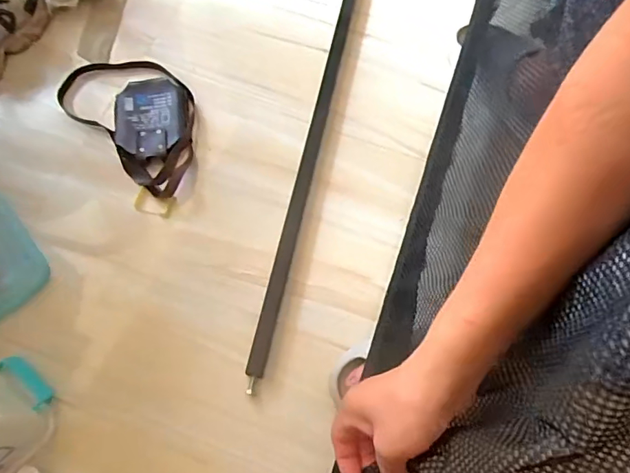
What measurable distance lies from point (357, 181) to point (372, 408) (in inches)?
15.40

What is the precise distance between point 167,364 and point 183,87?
1.298 ft

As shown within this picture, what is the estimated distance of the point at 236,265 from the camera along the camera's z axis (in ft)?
2.061

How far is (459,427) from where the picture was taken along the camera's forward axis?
13.28 inches

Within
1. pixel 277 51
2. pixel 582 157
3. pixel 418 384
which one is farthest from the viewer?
pixel 277 51

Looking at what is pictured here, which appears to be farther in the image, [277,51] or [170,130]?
[277,51]

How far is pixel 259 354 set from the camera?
0.584 metres

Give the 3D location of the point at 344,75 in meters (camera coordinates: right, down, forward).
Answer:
(0.046, -0.250, 0.748)

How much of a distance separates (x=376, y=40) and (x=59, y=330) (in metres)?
0.630

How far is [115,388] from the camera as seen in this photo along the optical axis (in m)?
0.553

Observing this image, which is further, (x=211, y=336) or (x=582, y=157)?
(x=211, y=336)

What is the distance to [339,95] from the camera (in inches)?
28.73

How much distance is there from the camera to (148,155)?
666 millimetres

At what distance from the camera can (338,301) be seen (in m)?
0.609

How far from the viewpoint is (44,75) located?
0.779 meters

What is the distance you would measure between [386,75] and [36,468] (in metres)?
0.682

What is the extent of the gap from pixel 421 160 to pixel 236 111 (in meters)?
0.280

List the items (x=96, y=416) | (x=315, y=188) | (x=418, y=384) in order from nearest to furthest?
(x=418, y=384) < (x=96, y=416) < (x=315, y=188)

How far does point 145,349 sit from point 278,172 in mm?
291

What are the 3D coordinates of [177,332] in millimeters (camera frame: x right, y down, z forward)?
(-168, 117, 590)

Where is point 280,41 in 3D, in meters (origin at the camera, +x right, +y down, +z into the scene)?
(-0.055, -0.315, 0.780)

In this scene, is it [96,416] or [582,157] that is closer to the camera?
[582,157]

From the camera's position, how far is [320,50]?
773 mm
